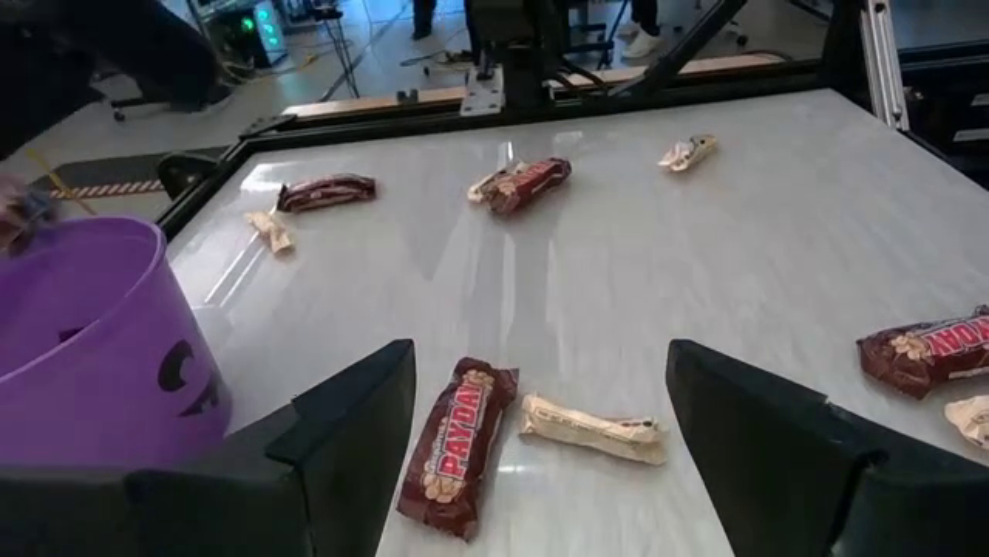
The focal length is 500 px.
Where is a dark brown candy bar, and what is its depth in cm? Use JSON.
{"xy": [444, 472], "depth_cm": 23.6}
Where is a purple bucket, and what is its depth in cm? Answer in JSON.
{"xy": [115, 396], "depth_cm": 22.5}
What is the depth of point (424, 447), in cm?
24.5
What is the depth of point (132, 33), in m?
0.161
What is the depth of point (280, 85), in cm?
382.7
